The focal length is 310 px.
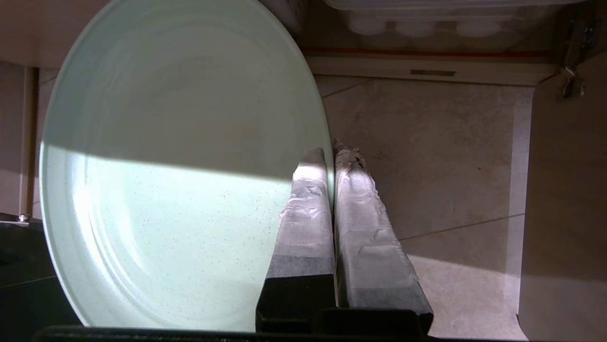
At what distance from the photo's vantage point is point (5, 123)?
863 mm

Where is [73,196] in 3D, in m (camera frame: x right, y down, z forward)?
(-0.148, 0.014, 0.192)

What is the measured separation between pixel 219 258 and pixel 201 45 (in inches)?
4.74

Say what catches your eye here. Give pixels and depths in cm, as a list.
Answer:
- pale mint-green dish (180, 190): 18.3 cm
- swung-open door (564, 190): 37.8 cm

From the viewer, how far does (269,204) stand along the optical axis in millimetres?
164

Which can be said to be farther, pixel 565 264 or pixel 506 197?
pixel 506 197

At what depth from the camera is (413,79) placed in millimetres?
547

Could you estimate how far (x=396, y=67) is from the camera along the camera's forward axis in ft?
1.64

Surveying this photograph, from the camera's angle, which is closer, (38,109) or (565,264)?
(565,264)

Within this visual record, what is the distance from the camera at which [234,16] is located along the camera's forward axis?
155 mm

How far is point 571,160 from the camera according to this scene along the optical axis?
14.33 inches

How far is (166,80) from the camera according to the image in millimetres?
181

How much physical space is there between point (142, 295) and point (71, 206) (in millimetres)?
73

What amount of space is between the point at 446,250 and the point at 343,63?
15.97 inches

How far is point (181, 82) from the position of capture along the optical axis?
17.8 cm

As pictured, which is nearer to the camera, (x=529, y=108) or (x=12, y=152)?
(x=529, y=108)

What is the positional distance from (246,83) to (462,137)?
1.738 ft

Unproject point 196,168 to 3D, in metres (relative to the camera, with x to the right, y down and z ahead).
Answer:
(-0.064, -0.003, 0.180)
